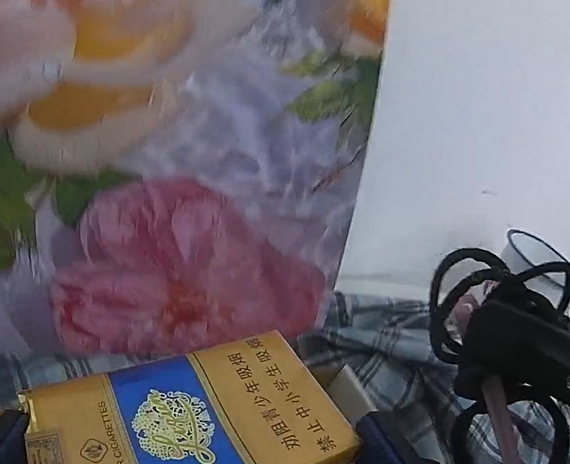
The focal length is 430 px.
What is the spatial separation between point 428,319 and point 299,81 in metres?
0.21

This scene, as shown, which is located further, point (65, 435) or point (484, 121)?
point (484, 121)

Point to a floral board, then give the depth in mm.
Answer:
(126, 116), 206 mm

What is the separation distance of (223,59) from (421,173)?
228 millimetres

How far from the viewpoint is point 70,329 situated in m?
0.23

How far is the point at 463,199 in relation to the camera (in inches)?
16.58

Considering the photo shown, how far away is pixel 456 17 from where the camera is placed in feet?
1.00

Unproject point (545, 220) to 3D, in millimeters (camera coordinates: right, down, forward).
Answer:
(360, -28, 511)

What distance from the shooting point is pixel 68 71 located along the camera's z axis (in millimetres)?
186

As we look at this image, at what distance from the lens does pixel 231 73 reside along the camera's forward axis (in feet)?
0.71

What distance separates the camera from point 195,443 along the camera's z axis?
0.09 m

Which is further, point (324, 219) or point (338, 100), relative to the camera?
point (324, 219)

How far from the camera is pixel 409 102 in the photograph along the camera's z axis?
1.082 ft

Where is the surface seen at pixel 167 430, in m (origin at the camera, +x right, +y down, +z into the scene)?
(-0.027, 0.047, 0.092)

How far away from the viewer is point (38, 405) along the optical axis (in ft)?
0.29

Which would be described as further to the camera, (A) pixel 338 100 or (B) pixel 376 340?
(B) pixel 376 340

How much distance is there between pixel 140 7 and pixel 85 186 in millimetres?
100

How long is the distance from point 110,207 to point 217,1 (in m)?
0.13
